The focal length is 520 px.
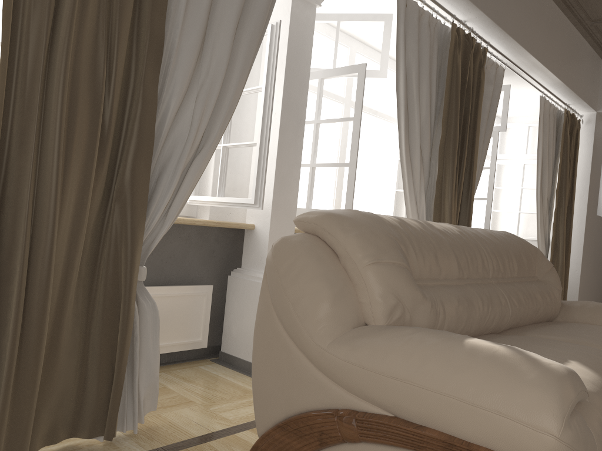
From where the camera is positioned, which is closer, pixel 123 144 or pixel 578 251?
pixel 123 144

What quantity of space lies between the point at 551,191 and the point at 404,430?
442 cm

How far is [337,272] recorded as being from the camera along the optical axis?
1.68m

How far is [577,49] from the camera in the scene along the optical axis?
15.9 feet

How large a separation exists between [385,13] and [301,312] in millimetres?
2613

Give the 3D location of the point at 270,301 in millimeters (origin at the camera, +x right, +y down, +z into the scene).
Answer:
(-102, 257, 1758)

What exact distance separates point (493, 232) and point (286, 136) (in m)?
1.21

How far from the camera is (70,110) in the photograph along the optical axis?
1.58 meters

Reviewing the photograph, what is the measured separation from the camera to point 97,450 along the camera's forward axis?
176cm

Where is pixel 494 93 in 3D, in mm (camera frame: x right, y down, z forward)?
(1494, -1018, 4022)

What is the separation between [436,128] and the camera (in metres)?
3.42

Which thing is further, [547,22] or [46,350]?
[547,22]

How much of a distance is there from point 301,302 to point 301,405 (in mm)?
311

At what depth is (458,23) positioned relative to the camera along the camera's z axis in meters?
3.38

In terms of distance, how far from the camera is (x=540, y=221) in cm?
499

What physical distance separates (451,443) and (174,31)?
5.38ft

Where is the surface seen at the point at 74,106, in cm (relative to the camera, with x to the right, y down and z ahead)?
(-69, -36, 159)

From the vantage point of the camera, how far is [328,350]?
152cm

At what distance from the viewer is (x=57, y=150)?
5.05ft

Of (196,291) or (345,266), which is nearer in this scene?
(345,266)

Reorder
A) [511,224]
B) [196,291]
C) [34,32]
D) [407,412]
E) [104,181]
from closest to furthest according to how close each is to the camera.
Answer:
[407,412] < [34,32] < [104,181] < [196,291] < [511,224]

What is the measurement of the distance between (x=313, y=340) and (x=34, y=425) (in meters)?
0.91

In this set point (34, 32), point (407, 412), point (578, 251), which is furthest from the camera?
point (578, 251)
